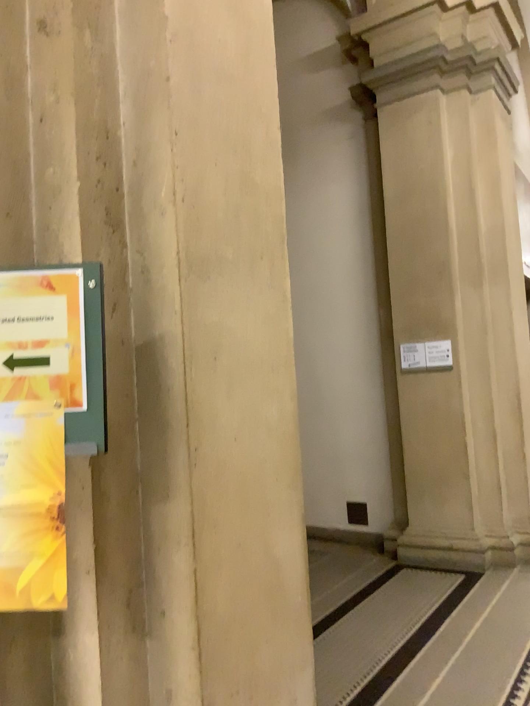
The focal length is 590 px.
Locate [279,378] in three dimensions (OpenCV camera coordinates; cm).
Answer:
(4, 8, 185)

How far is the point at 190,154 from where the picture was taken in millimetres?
1597

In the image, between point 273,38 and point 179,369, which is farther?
point 273,38

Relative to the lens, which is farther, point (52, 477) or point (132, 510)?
point (132, 510)

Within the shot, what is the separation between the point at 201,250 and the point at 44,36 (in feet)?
2.29

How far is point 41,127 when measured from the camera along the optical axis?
1.57 meters

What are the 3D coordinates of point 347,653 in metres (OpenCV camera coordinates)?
(0.45, 1.68, 3.28)

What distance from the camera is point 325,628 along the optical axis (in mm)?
3625

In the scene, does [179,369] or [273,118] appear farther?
[273,118]

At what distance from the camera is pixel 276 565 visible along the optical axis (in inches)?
69.1

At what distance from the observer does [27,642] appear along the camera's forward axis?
1.46 meters

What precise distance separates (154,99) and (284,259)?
0.62 m

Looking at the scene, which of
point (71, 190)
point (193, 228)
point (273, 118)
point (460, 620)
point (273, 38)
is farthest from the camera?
point (460, 620)

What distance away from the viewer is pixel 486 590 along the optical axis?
408cm

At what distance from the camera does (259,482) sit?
67.9 inches

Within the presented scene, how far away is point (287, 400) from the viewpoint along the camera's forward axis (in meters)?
1.88

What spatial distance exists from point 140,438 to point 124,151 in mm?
778

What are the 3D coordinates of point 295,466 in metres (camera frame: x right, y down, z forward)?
(0.09, 0.37, 1.88)

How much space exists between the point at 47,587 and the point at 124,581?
13.5 inches

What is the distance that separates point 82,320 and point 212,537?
670mm

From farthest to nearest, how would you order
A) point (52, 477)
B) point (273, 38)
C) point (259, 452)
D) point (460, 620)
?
point (460, 620) > point (273, 38) > point (259, 452) > point (52, 477)

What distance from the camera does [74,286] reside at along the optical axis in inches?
48.5

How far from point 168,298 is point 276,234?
55 centimetres
